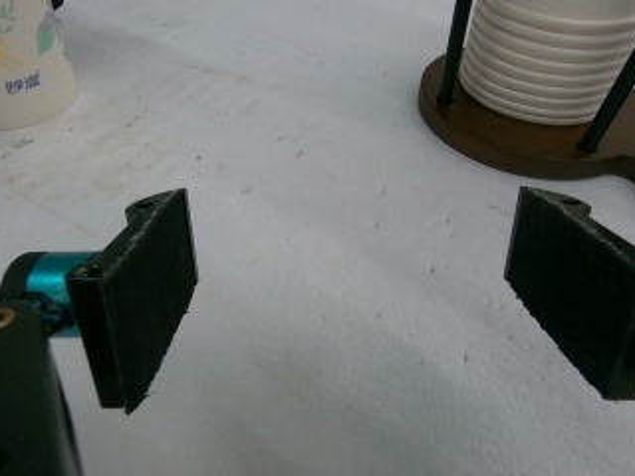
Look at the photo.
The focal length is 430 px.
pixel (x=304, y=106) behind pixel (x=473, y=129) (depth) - 3.0 centimetres
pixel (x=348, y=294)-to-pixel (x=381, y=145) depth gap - 5.4 centimetres
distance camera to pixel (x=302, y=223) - 16.6 centimetres
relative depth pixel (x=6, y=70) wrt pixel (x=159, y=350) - 10.0 centimetres
